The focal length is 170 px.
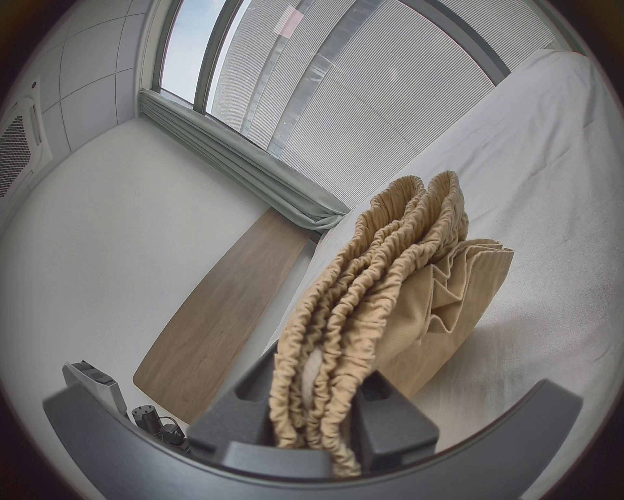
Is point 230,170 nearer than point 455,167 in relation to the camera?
No

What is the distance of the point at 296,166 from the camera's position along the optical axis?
3.888 feet

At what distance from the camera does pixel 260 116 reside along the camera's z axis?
39.49 inches

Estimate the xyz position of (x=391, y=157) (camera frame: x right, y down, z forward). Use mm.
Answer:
(484, -563, 883)

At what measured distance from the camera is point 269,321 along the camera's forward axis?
0.910 meters

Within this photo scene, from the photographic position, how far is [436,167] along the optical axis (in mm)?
480

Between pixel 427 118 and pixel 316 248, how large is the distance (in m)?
1.088

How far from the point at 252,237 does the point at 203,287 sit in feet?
1.465

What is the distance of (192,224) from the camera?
3.201ft

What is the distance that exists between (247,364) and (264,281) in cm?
48.1

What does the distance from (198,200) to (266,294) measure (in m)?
0.843

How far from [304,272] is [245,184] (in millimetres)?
804

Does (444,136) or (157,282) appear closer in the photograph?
(444,136)

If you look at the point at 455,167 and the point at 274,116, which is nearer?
the point at 455,167

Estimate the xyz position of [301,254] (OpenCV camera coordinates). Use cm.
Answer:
(-7.4, 2.9, 123.3)

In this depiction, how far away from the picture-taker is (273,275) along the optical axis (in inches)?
41.08

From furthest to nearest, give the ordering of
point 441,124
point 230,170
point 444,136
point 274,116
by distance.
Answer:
point 230,170 > point 274,116 > point 441,124 > point 444,136

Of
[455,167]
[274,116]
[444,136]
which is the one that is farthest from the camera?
[274,116]

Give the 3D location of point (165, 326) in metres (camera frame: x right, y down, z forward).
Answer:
(-0.730, 0.383, 0.633)

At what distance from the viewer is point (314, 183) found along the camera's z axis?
1142mm

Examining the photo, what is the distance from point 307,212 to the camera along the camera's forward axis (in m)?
1.208

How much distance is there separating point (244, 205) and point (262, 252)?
428 millimetres

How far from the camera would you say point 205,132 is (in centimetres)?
101.1
